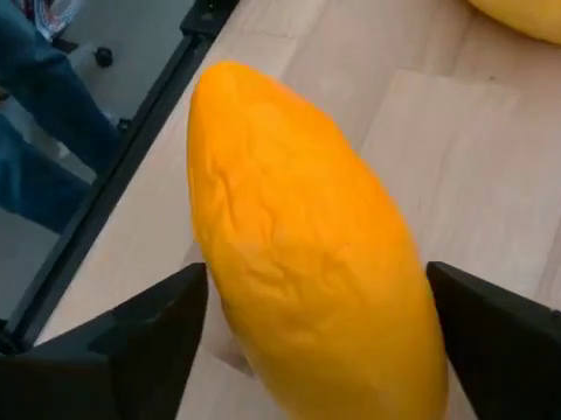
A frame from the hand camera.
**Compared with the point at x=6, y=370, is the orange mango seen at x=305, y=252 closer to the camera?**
No

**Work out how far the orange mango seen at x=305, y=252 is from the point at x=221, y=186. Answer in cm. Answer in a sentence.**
Between the orange mango seen at x=305, y=252 and the point at x=221, y=186, the distance is 2.9 cm.

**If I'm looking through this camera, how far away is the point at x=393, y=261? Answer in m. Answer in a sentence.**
The distance between the lens and the point at x=393, y=261 is 0.079 m.

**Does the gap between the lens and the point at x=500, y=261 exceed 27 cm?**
No

